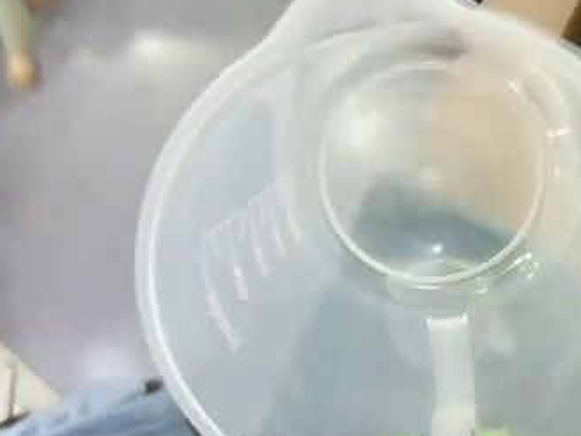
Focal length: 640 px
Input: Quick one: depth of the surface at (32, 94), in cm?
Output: Roughly 223.6 cm.
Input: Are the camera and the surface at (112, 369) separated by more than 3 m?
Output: No.
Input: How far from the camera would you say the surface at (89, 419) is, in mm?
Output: Roughly 1484 mm.
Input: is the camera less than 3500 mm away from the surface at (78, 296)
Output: Yes.
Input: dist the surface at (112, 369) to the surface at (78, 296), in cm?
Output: Roughly 27.3 cm.
